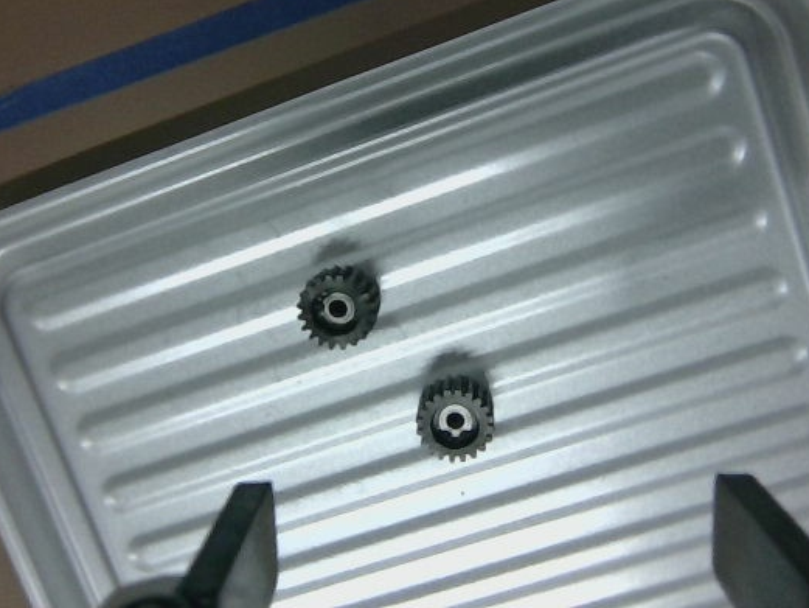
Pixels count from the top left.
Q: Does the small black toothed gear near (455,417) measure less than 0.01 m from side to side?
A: No
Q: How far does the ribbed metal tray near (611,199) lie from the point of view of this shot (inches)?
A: About 7.6 in
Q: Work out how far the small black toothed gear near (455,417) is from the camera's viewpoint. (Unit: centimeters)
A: About 19.7 cm
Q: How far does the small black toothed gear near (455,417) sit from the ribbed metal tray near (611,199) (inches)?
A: About 2.9 in
